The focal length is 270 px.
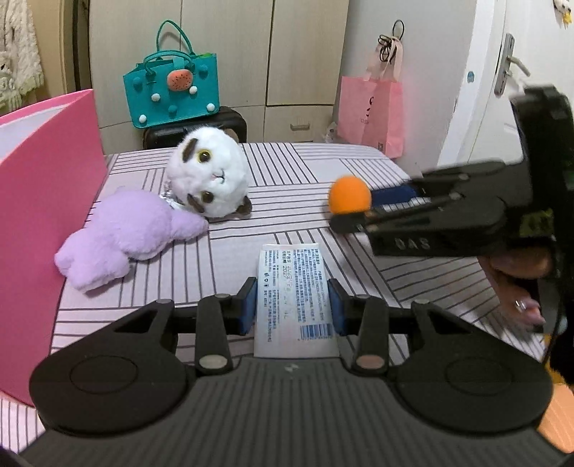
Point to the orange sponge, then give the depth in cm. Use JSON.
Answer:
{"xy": [349, 196], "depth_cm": 22.5}

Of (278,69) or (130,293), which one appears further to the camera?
(278,69)

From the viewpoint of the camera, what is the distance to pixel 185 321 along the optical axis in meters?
0.088

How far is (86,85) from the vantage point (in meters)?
0.666

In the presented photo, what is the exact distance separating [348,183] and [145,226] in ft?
0.551

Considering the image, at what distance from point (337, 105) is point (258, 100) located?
1.210ft

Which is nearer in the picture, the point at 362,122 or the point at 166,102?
the point at 166,102

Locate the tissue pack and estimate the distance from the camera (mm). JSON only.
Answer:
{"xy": [293, 298], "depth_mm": 142}

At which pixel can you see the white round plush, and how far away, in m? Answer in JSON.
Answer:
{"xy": [210, 181], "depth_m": 0.192}

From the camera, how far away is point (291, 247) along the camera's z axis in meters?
0.170

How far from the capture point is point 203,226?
0.670 feet

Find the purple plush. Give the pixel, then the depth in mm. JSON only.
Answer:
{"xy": [132, 233], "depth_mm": 165}

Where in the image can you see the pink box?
[43, 215]

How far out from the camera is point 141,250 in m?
0.168

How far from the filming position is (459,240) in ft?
0.386

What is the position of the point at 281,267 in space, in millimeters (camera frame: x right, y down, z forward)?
(-5, 27, 159)

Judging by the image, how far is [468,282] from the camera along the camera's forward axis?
0.202 m

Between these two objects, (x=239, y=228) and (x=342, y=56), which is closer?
(x=239, y=228)

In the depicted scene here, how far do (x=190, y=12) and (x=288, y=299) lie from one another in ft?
3.306

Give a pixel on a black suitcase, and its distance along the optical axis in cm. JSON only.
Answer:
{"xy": [233, 122], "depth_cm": 83.2}

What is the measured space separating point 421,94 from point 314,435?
0.884 metres

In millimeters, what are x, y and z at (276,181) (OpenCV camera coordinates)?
(-16, -44, 294)

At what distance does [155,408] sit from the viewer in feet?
0.126
